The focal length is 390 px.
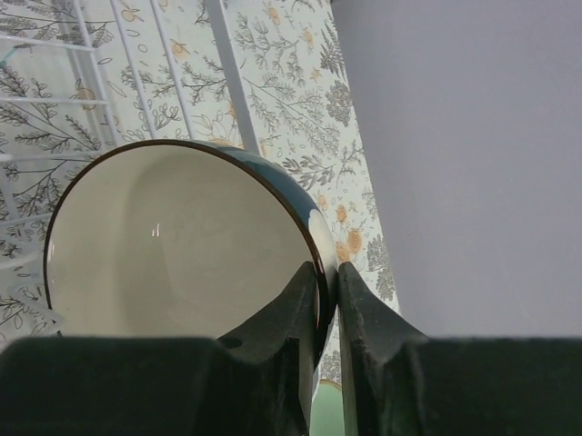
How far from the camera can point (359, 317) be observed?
0.09 meters

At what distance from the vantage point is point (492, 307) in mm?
522

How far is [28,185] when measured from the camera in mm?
228

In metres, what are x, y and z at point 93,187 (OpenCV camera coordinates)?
(-0.070, -0.011, 0.148)

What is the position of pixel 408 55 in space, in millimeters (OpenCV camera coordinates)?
(159, -219, 517)

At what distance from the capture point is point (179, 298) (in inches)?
7.16

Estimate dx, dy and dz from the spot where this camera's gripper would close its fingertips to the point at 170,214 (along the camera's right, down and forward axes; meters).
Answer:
(-0.064, -0.021, 0.021)

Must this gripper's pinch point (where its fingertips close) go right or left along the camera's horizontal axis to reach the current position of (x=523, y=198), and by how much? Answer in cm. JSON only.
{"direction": "right", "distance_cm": 28.0}

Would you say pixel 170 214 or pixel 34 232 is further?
pixel 34 232

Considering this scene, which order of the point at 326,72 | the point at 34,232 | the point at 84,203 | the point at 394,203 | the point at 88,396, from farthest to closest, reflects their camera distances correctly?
the point at 394,203
the point at 326,72
the point at 34,232
the point at 84,203
the point at 88,396

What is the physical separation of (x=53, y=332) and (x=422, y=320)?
50.1 centimetres

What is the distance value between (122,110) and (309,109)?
0.712ft

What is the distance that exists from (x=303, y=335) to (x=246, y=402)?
0.140 ft

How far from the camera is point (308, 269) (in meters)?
0.13

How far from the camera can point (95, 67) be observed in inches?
10.47

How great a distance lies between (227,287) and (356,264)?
31.1 cm

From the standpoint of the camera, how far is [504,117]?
462 millimetres

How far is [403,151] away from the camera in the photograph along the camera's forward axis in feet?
1.80

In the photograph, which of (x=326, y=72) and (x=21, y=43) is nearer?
(x=21, y=43)

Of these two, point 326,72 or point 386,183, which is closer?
point 326,72

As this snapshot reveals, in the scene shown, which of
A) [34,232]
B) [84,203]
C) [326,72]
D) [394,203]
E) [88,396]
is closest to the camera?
[88,396]

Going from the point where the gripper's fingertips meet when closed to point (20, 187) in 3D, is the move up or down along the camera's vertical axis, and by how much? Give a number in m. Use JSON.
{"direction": "up", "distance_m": 0.036}

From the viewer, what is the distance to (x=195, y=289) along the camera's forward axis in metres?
0.18

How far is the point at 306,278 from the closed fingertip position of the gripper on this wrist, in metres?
0.03

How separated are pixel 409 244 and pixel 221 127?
0.35 m

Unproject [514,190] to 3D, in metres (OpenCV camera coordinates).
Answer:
(0.284, -0.035, 0.473)
